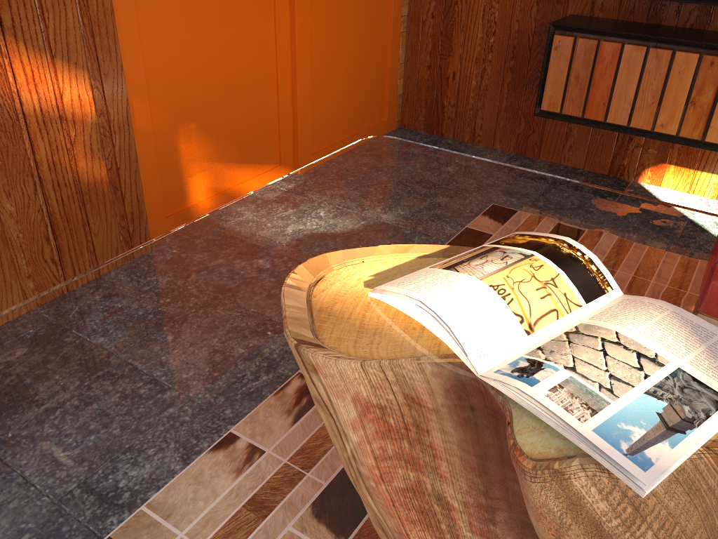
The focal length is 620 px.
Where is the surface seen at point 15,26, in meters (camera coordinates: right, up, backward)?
(-0.88, 0.62, -1.60)

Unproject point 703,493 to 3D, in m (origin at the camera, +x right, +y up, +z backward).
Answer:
(0.33, -0.21, -0.59)

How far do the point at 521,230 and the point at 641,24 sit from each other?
2036mm

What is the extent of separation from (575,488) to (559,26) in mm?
2384

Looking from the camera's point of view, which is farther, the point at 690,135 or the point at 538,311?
the point at 690,135

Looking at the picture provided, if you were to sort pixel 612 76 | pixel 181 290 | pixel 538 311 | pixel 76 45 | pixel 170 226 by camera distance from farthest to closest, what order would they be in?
pixel 612 76 → pixel 170 226 → pixel 76 45 → pixel 181 290 → pixel 538 311

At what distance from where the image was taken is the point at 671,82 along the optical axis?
7.86 ft

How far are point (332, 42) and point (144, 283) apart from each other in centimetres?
217

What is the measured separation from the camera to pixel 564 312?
2.71 ft

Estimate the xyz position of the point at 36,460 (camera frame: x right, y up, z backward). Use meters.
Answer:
(-0.31, -0.19, -0.60)

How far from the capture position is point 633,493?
59cm

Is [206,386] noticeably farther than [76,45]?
No

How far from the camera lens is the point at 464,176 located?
1.26 meters

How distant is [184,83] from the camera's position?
2180 mm

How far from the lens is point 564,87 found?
2631mm

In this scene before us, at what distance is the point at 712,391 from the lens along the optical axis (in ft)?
2.27

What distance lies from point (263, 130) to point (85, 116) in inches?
34.7

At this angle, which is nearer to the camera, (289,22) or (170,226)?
(170,226)

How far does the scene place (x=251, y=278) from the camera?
901 millimetres

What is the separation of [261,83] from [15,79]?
3.42 ft

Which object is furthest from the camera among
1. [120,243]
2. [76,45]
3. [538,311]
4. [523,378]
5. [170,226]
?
[170,226]

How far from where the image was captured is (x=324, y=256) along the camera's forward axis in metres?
0.96

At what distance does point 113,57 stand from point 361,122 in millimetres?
1531
